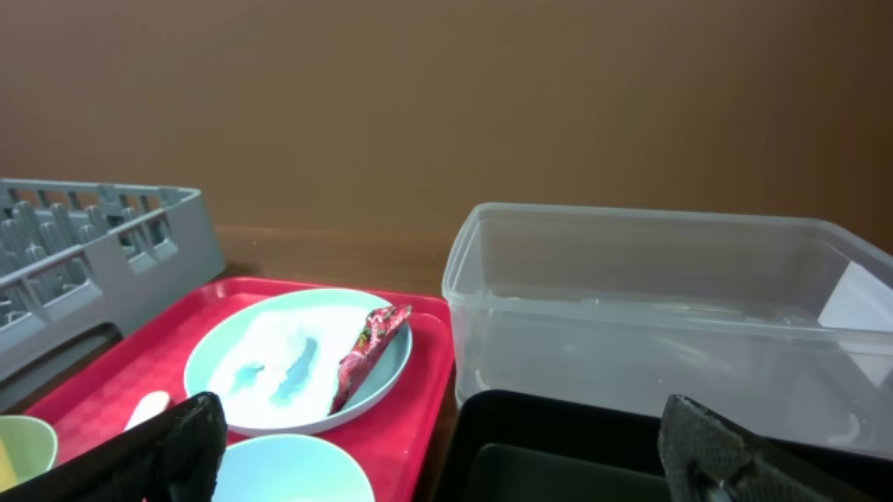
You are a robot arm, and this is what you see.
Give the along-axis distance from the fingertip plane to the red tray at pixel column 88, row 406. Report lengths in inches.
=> Roughly 7.7 inches
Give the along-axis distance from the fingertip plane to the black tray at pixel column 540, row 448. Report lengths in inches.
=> Roughly 5.9 inches
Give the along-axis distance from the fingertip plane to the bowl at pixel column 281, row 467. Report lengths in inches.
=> Roughly 4.4 inches
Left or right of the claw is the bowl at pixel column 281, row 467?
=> Left
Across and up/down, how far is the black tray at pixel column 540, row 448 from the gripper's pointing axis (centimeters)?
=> 6.6 centimeters to the right / 17.8 centimeters down
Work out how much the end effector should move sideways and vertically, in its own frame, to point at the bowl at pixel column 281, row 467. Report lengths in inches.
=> 3.7 inches to the left / 6.0 inches down
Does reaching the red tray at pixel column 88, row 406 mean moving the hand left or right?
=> Left
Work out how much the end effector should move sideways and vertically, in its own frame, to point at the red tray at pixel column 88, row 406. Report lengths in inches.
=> 11.0 inches to the left / 7.4 inches down
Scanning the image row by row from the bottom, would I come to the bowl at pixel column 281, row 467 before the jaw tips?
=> Yes
